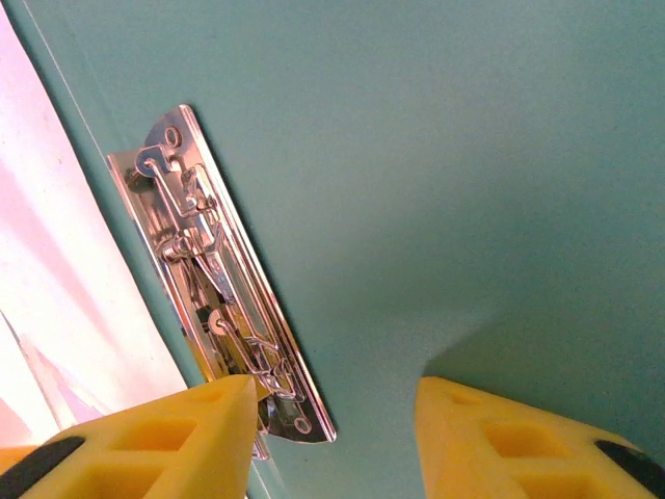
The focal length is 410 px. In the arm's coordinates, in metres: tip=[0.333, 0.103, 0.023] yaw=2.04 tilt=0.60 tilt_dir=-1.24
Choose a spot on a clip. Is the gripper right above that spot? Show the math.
Clip: pixel (219, 282)
Where the gripper would land: (354, 377)
Error right in the image: about -0.043 m
Error up in the image: about 0.015 m
Image right, in the arm's axes = (cos(yaw), sin(yaw)) = (cos(2.04), sin(2.04)) = (-0.452, 0.892)
Image up, in the arm's axes = (-sin(yaw), cos(yaw)) = (-0.892, -0.452)
Move = error right * image right + error up * image up = -0.043 * (-0.452, 0.892) + 0.015 * (-0.892, -0.452) = (0.006, -0.045) m
Goal = tip + move = (0.333, 0.103) + (0.006, -0.045) = (0.339, 0.058) m
Length of the move = sqrt(0.006^2 + (-0.045)^2) = 0.045 m
Lined up (within 0.02 m)? 0.045 >= 0.02, so no
